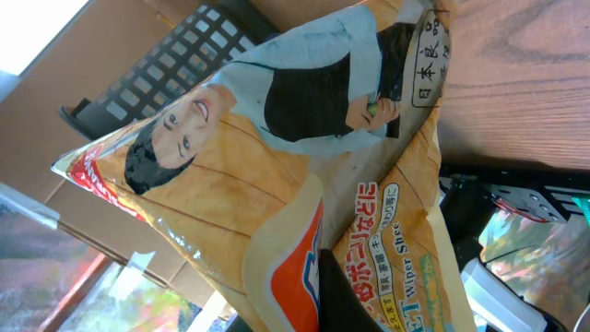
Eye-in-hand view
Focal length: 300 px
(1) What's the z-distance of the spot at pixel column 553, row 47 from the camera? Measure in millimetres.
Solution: 204 millimetres
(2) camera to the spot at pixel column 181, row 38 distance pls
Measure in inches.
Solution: 15.4 inches
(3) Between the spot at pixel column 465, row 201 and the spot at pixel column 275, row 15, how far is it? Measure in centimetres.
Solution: 36.2 centimetres
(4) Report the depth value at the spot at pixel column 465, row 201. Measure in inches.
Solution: 15.9 inches
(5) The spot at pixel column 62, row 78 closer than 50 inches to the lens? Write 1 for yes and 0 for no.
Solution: 1
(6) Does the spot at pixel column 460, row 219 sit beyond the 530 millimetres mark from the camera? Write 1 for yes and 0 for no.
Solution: 0
